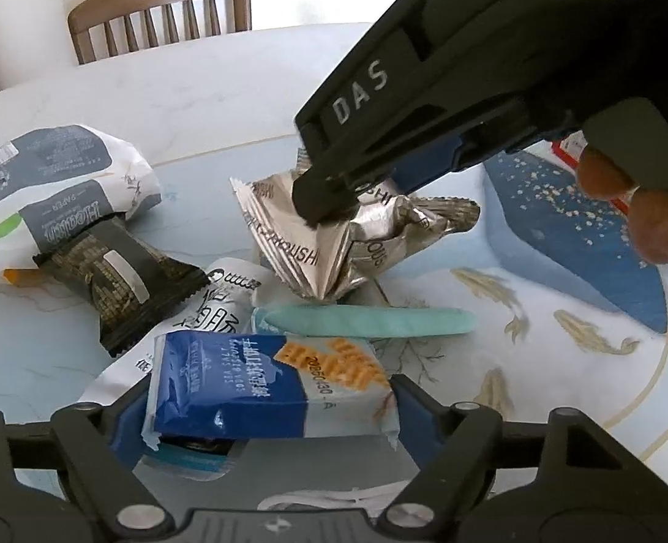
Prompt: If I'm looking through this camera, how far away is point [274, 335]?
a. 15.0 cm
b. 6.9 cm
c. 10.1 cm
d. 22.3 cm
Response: a.

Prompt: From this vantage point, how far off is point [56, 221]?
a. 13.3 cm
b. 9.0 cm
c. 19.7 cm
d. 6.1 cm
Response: c.

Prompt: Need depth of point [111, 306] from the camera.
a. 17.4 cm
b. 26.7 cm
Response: a.

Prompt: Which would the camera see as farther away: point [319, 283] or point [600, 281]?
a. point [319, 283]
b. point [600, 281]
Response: b.

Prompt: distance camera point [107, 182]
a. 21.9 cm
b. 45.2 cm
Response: a.

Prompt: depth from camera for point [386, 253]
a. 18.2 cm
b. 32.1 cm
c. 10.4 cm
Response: a.

